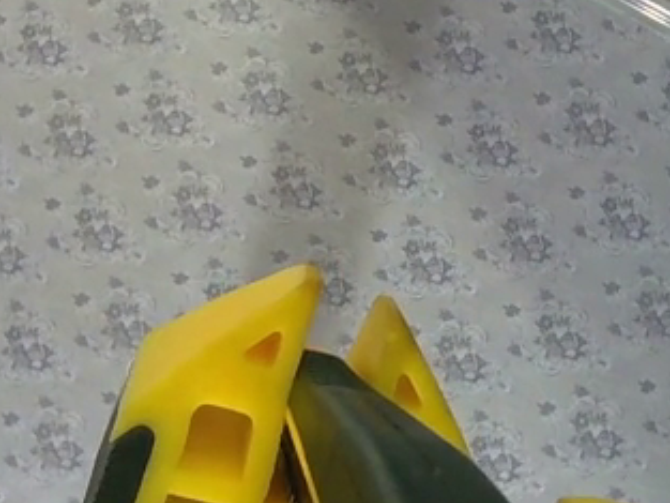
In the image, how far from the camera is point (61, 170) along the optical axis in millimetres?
733

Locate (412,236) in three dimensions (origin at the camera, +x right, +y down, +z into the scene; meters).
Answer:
(0.067, -0.013, 0.714)

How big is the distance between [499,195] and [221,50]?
274 millimetres

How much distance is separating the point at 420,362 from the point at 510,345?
58.1cm

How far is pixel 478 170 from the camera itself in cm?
71.5

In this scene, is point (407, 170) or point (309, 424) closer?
point (309, 424)

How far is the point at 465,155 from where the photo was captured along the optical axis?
28.20 inches

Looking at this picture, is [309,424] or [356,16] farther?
[356,16]

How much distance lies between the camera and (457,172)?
716 mm

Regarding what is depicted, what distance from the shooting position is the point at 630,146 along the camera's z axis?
2.322 feet

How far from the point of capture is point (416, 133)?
720 millimetres

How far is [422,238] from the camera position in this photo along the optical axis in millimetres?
714

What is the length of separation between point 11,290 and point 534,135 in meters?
0.467

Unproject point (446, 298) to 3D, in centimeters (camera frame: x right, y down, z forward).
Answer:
(9.5, 4.0, 70.9)

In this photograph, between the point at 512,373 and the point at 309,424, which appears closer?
the point at 309,424

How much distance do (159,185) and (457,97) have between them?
268 millimetres

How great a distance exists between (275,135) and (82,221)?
18.1cm

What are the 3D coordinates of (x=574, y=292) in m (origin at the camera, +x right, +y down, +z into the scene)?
(0.204, 0.034, 0.703)

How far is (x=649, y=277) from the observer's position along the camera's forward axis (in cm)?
70.0

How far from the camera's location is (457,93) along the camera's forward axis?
0.720m

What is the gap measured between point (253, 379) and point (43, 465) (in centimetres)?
64.7
